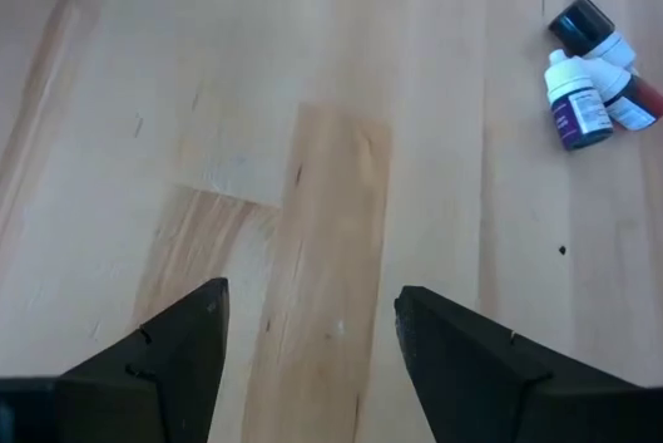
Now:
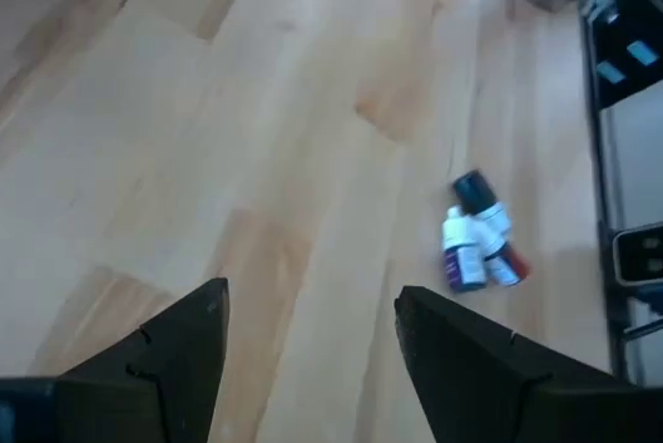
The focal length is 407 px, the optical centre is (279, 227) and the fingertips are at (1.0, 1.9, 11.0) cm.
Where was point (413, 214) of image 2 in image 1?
[507, 71]
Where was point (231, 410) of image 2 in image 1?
[341, 309]
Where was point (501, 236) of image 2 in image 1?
[625, 71]
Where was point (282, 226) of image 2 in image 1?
[355, 113]
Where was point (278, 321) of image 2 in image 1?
[372, 213]
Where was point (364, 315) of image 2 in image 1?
[466, 191]
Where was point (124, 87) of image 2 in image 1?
out of view
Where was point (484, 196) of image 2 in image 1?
[595, 27]
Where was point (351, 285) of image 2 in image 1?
[445, 163]
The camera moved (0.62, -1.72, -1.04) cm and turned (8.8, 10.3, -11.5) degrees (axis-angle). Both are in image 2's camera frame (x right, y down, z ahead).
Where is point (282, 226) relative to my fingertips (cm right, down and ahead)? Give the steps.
Same point in image 1: (355, 113)
Lens distortion: small
With the camera's turn undone = (355, 113) rotated by (-8.8, -10.3, 11.5) degrees = (294, 189)
Parallax in y = 189 - 226 = -37 px
Pixels from centre = 189 - 227 = -38 px
Depth = (focal length · move down - pixels from centre · move ahead) / parallax = (407 · (-1.72) - (-38) · (-1.04)) / (-37) = (-700.04 - 39.52) / (-37) = -739.56 / (-37) = 20.0 cm
Right of the camera = (x - centre x) · depth / focal length = (282 - 279) · 20.0 / 407 = 0.1 cm
Down from the camera = (y - centre y) · depth / focal length = (226 - 227) · 20.0 / 407 = 0.0 cm
Offset = (right, down, depth) - fingertips = (0.1, 0.0, 20.0) - (1.0, 1.9, 11.0) = (-0.9, -1.9, 9.0) cm
Between the fingers? no
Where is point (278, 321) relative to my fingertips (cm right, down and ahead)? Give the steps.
Same point in image 1: (372, 213)
Lens distortion: small
With the camera's turn undone = (372, 213) rotated by (-8.8, -10.3, 11.5) degrees = (293, 286)
Parallax in y = 286 - 321 = -35 px
Pixels from centre = 286 - 227 = 59 px
Depth = (focal length · move down - pixels from centre · move ahead) / parallax = (407 · (-1.72) - 59 · (-1.04)) / (-35) = (-700.04 - (-61.36)) / (-35) = -638.68 / (-35) = 18.2 cm
Right of the camera = (x - centre x) · depth / focal length = (278 - 279) · 18.2 / 407 = 0.0 cm
Down from the camera = (y - centre y) · depth / focal length = (321 - 227) · 18.2 / 407 = 4.2 cm
Offset = (right, down, depth) - fingertips = (0.0, 4.2, 18.2) - (1.0, 1.9, 11.0) = (-1.0, 2.3, 7.2) cm
Between the fingers? no
